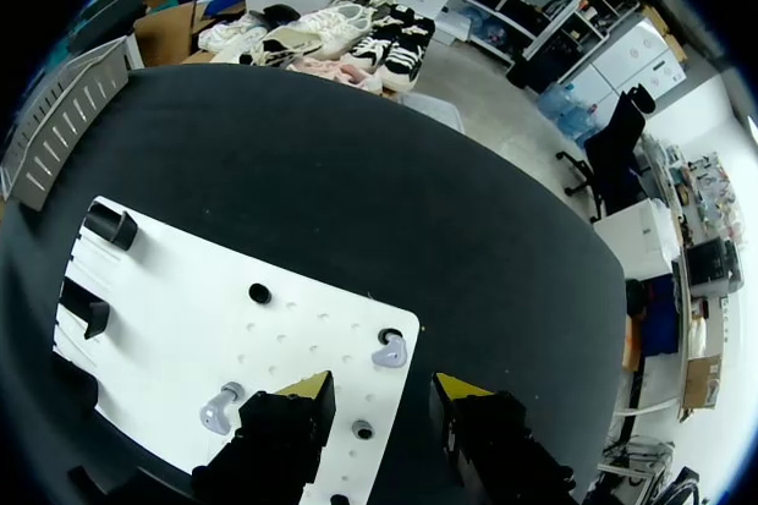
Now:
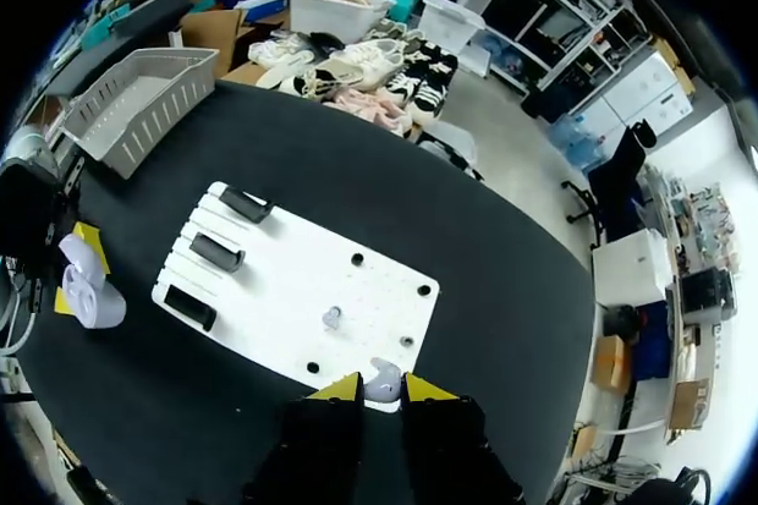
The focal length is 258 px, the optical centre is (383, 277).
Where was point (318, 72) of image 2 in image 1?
[266, 44]
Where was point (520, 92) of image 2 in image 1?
[504, 63]
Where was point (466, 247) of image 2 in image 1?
[465, 245]
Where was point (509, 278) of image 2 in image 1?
[532, 287]
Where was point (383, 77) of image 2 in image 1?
[347, 44]
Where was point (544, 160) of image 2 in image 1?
[536, 131]
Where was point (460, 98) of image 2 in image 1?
[441, 71]
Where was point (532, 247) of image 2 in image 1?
[558, 234]
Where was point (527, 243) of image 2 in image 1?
[551, 230]
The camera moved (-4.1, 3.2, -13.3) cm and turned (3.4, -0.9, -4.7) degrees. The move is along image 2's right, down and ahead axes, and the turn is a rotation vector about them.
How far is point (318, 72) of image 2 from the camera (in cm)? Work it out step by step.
In image 1: (266, 44)
Lens distortion: too large to triangulate
Depth by eye ≈ 52.0 cm
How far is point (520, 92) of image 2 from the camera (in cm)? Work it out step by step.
In image 1: (504, 63)
Lens distortion: too large to triangulate
Depth by eye ≈ 208.7 cm
